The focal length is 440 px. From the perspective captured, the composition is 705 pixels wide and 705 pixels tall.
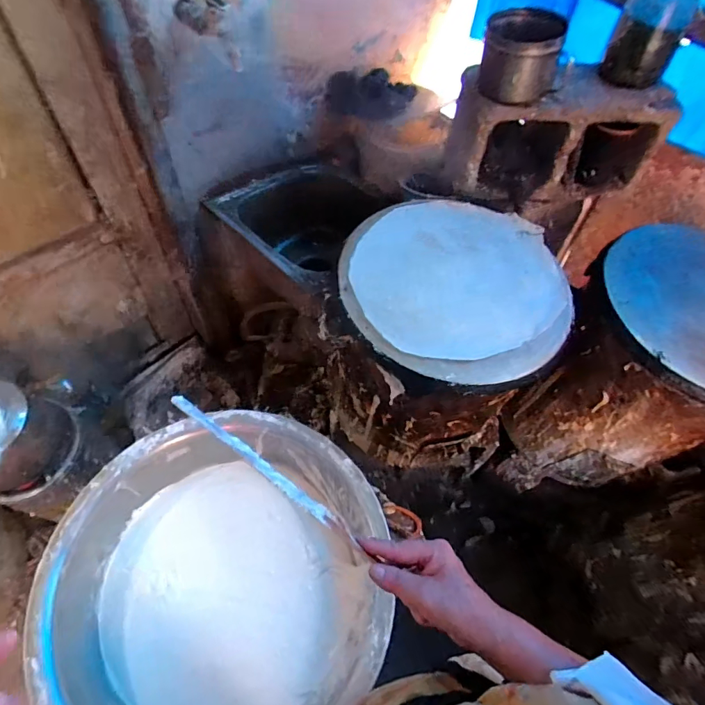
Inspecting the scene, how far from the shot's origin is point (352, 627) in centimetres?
69.7

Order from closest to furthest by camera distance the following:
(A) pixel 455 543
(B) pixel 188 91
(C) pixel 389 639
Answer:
(C) pixel 389 639 → (B) pixel 188 91 → (A) pixel 455 543

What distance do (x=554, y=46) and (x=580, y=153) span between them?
0.237m

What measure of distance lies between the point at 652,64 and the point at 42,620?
132.0cm

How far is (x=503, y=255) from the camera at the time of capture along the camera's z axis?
735 mm

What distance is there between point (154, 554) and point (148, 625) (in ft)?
0.347

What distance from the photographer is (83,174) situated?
0.928m

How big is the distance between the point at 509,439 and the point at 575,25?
37.35 inches

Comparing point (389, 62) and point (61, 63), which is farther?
point (389, 62)

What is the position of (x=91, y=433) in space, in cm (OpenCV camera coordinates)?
(-65.2, 20.2, 110.5)

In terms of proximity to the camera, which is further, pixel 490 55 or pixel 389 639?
pixel 490 55

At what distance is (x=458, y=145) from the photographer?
895 mm

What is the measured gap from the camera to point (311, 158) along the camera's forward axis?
117.9cm

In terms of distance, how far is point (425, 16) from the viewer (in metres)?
1.178

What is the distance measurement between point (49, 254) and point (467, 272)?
3.024 ft

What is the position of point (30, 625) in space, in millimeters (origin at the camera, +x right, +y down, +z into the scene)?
(-444, 377, 611)

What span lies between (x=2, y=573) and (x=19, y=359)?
1.724 feet

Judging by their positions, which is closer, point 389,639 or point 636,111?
point 389,639

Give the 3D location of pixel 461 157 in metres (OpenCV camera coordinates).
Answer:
(0.219, -0.392, 0.891)

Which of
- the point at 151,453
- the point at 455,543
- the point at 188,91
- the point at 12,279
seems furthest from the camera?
the point at 455,543

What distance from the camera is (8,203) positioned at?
0.885 m

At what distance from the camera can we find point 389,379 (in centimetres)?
70.0

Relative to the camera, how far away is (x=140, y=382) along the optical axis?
55.26 inches
